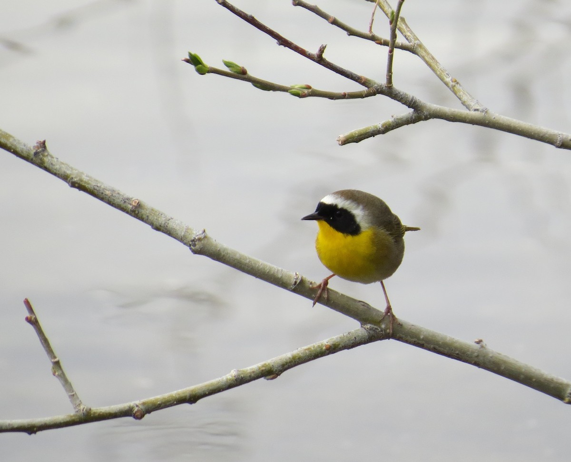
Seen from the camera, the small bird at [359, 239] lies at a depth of 59.1 centimeters.
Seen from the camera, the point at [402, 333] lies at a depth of 46.6 centimeters.
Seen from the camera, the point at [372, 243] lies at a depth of 59.2 centimeters.
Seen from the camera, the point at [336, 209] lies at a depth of 60.1 centimeters.
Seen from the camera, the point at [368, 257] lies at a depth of 58.7 centimeters.
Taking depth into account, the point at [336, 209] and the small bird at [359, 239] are 2.3 centimeters apart.
